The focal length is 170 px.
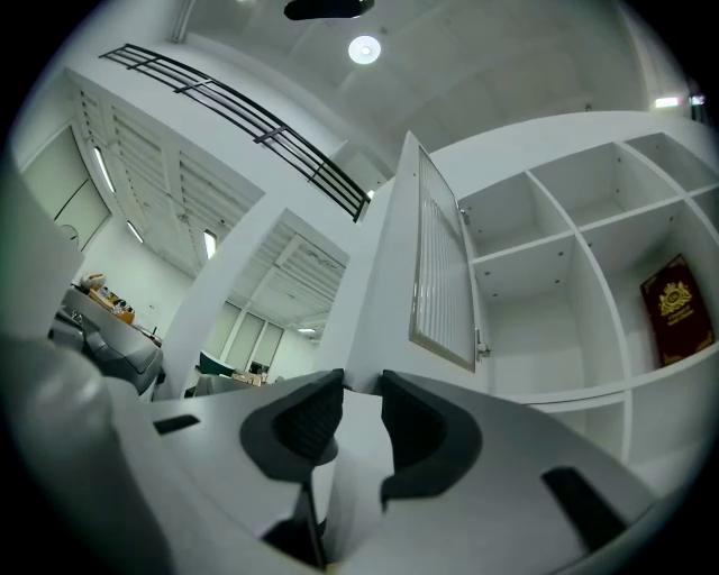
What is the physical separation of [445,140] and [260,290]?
5504mm

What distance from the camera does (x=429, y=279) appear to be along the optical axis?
0.181 metres

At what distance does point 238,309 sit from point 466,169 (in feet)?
23.602

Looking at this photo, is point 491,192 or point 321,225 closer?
point 491,192

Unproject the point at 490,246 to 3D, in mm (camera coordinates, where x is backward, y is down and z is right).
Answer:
(-626, -179, 552)

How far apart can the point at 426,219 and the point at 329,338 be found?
1.194 metres

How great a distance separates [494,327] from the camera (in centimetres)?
47.7

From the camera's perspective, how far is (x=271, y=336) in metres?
5.990

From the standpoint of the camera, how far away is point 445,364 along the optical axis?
16.0 centimetres

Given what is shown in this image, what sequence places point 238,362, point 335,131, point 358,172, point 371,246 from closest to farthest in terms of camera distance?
point 371,246 < point 335,131 < point 358,172 < point 238,362

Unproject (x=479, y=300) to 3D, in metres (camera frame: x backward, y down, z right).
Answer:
(-0.399, 0.034, 0.307)

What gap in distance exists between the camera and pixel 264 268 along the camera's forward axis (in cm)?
279.8

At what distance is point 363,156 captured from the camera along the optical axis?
128.93 inches

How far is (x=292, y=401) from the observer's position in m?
0.061

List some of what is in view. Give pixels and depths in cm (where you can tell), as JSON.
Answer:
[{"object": "shelves", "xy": [562, 259]}, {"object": "red book", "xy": [676, 309]}, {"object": "white cabinet door", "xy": [439, 264], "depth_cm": 21.8}]

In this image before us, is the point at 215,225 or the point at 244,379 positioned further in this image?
the point at 244,379

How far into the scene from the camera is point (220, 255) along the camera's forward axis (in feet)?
3.093

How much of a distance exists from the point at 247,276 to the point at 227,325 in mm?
3479
